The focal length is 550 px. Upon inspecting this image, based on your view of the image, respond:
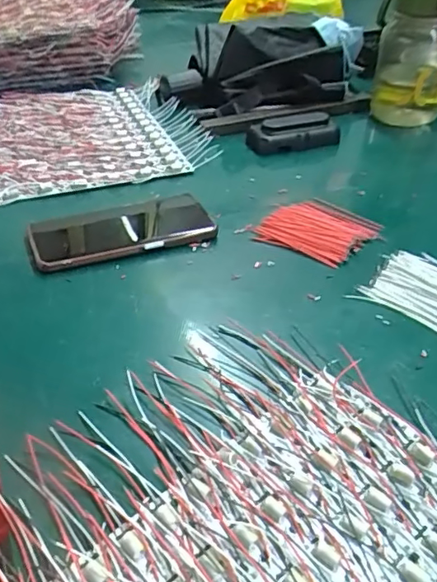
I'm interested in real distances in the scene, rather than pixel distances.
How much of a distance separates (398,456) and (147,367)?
0.17 meters

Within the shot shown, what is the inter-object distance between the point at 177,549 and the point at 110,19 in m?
0.78

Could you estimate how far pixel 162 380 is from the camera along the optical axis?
0.36 m

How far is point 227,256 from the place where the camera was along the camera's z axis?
1.595 ft

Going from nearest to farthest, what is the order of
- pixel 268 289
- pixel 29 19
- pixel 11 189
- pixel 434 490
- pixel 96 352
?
pixel 434 490
pixel 96 352
pixel 268 289
pixel 11 189
pixel 29 19

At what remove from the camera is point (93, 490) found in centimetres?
28.8

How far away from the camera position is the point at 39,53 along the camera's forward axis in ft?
2.62

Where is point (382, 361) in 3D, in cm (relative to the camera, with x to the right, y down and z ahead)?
(11.3, 4.9, 37.8)

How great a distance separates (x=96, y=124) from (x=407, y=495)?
0.58 meters

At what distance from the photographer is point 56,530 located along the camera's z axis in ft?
0.89

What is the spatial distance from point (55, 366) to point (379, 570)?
24.0 cm

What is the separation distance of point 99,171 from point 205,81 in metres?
0.23

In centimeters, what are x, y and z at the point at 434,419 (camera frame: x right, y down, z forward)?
(13.3, 8.0, 33.7)

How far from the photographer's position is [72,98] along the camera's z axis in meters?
0.77

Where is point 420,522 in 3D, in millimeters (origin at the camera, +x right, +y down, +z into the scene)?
(107, 123, 283)

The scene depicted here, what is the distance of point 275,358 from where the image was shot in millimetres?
377

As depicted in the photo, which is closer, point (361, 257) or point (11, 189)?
point (361, 257)

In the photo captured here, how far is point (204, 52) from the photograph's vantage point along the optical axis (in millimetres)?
761

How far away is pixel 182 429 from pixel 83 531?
81mm

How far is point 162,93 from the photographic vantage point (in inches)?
30.19

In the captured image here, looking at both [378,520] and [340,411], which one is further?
[340,411]

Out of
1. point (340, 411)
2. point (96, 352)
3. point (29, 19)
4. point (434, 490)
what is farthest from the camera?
point (29, 19)

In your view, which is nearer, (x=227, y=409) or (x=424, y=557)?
(x=424, y=557)
